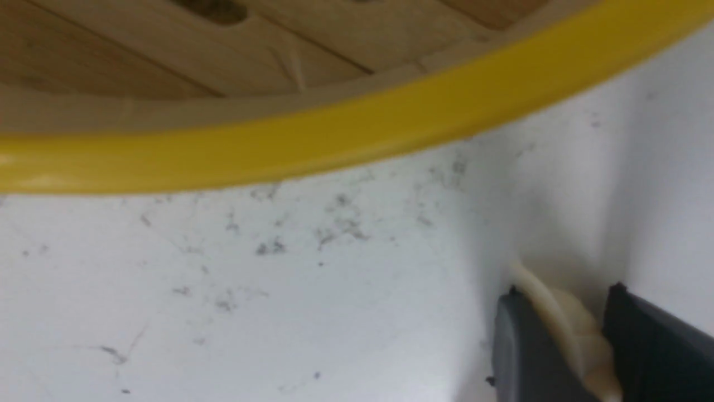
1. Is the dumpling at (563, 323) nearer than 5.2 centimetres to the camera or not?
No
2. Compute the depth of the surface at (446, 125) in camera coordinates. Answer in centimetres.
7.9 centimetres
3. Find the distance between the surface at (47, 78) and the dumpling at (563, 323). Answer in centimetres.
11.7 centimetres
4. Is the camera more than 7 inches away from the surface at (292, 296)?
No
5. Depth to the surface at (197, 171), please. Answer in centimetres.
8.5 centimetres
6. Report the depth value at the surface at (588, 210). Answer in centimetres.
10.6 centimetres
